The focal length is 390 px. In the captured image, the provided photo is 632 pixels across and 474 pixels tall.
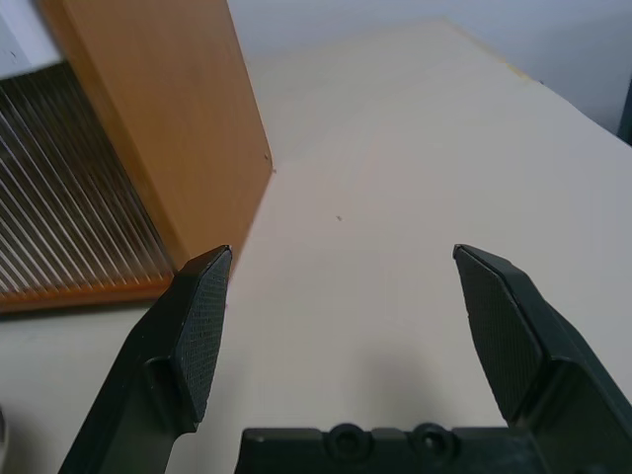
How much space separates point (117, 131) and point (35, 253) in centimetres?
9.7

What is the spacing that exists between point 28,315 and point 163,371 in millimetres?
216

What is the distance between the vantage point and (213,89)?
236 mm

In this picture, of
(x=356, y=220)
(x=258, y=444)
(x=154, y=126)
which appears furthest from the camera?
(x=356, y=220)

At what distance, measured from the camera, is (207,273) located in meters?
0.089

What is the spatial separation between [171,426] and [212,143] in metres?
0.178

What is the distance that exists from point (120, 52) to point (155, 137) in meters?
0.035

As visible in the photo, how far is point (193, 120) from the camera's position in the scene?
8.07 inches

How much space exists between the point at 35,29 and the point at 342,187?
0.192 meters

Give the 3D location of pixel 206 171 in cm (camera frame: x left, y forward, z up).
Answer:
(5.7, 21.4, 3.5)

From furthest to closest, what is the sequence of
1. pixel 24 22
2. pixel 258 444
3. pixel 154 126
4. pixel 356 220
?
1. pixel 356 220
2. pixel 154 126
3. pixel 24 22
4. pixel 258 444

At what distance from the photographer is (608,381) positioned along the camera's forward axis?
6.2cm

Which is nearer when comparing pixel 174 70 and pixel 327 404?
pixel 327 404

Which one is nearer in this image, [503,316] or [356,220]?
[503,316]

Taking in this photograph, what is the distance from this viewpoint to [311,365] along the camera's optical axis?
0.550 feet

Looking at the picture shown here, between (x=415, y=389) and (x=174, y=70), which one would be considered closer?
(x=415, y=389)

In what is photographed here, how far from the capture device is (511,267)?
8.7cm

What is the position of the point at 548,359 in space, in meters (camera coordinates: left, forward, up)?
(-0.041, 0.066, -0.021)

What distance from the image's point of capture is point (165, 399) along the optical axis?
0.071m

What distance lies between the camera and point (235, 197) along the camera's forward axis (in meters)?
0.249

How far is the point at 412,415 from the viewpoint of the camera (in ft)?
0.462

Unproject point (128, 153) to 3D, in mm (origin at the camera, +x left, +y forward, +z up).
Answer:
(74, 156, 33)

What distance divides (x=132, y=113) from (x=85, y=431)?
130mm
